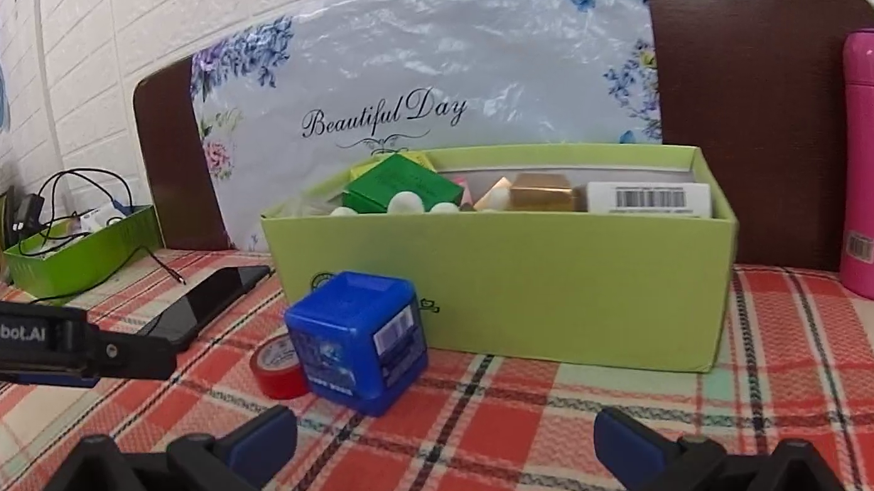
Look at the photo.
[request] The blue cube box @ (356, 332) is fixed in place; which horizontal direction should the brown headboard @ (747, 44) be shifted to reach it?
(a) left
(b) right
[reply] (a) left
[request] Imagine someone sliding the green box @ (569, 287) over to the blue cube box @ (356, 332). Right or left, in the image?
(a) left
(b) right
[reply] (a) left
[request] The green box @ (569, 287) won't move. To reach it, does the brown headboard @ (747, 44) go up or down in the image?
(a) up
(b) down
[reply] (b) down
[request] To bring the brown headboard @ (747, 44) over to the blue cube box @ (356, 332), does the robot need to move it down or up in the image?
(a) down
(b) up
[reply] (a) down
